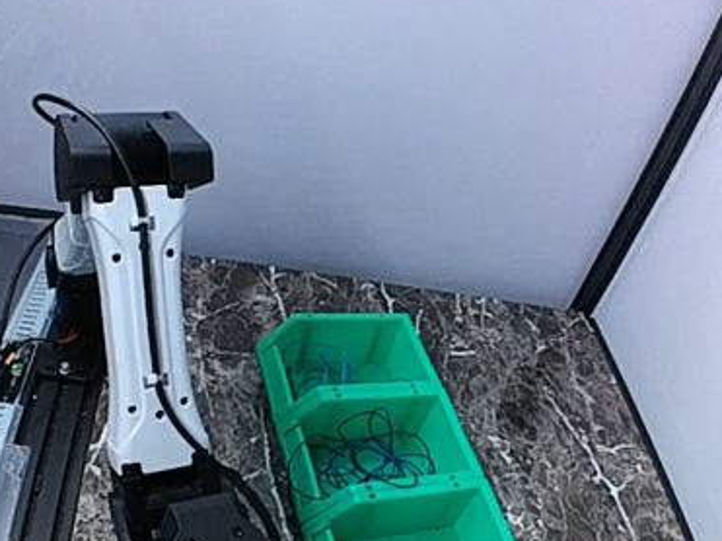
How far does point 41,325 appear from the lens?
28.93 inches

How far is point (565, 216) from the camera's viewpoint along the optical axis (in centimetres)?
100.7

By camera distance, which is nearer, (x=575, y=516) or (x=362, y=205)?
(x=575, y=516)

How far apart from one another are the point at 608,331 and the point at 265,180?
595mm

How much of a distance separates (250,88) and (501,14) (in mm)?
332

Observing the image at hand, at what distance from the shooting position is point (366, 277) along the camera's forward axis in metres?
1.037

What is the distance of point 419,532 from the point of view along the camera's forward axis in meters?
0.646

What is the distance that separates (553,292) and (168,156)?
33.02 inches

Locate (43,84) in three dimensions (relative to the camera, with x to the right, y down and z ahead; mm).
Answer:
(-412, -245, 782)

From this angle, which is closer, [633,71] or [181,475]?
[181,475]

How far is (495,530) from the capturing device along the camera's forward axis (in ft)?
1.934

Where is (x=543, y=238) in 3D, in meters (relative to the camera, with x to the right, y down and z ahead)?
(0.289, -0.053, 1.029)

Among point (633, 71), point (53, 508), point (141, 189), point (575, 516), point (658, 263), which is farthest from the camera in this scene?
point (658, 263)

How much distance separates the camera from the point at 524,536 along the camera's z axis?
67.4cm

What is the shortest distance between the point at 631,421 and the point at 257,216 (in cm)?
60.5

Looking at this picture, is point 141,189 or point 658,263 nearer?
point 141,189

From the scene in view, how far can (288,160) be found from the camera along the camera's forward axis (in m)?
0.897

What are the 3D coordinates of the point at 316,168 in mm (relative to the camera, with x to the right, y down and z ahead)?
(-62, -140, 911)

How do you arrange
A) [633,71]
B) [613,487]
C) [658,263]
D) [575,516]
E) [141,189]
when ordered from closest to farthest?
[141,189] → [575,516] → [613,487] → [633,71] → [658,263]

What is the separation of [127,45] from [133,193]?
1.559 ft

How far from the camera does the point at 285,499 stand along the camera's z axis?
0.645m

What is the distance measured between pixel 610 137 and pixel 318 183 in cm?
43.1

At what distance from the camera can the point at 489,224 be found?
100.1cm
